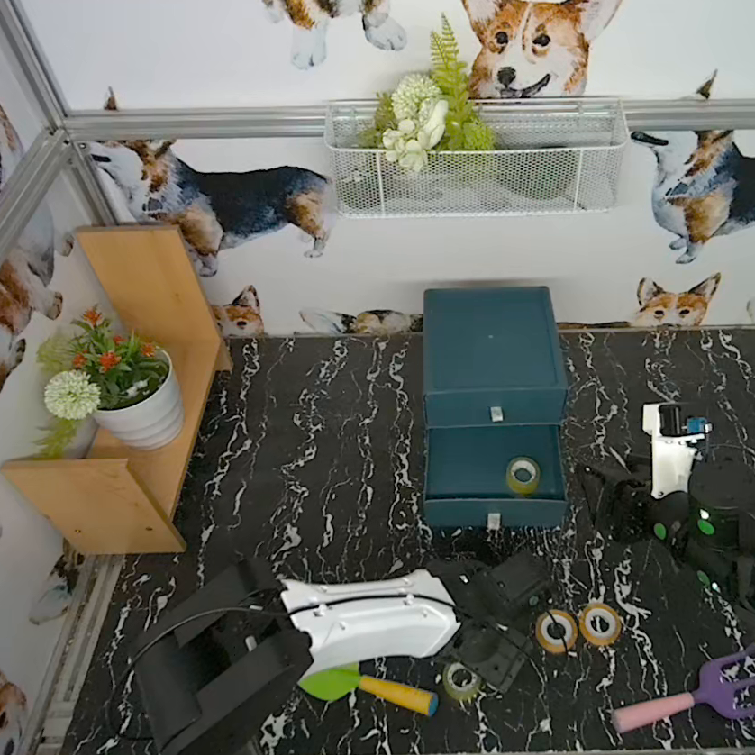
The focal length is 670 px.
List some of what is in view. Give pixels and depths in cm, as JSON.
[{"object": "white potted flower plant", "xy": [94, 375], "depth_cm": 88.6}, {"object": "purple pink toy fork", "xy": [720, 692], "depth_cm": 83.9}, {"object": "green fern white flowers", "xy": [422, 114], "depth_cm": 80.7}, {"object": "wooden corner shelf", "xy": [113, 498], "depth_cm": 83.4}]
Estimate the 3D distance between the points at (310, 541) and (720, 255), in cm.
82.4
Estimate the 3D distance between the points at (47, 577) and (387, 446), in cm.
50.3
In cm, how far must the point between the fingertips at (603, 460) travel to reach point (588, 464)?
4.5
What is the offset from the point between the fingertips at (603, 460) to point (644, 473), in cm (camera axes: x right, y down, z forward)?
2.0, 0.3, -9.4
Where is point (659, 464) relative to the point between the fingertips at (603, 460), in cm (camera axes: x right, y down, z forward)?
3.3, -0.7, -10.0
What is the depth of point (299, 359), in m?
1.22
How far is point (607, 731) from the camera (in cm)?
81.2
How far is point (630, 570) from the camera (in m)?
0.94
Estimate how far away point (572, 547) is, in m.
0.97
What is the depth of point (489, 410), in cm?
89.0
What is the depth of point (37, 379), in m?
0.86
